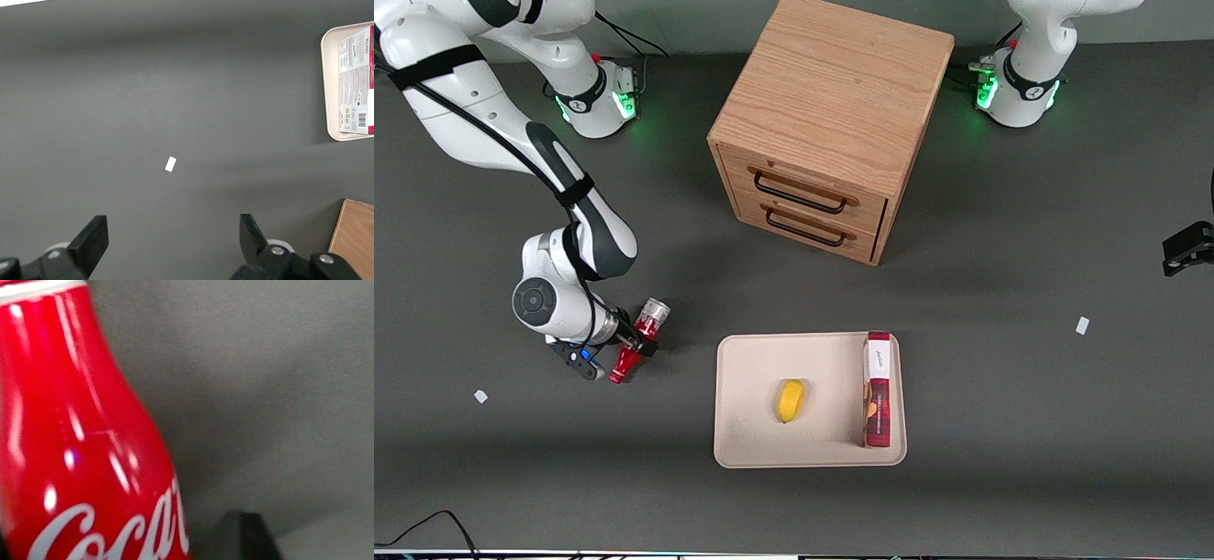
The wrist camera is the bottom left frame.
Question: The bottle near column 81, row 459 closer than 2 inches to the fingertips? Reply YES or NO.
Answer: NO.

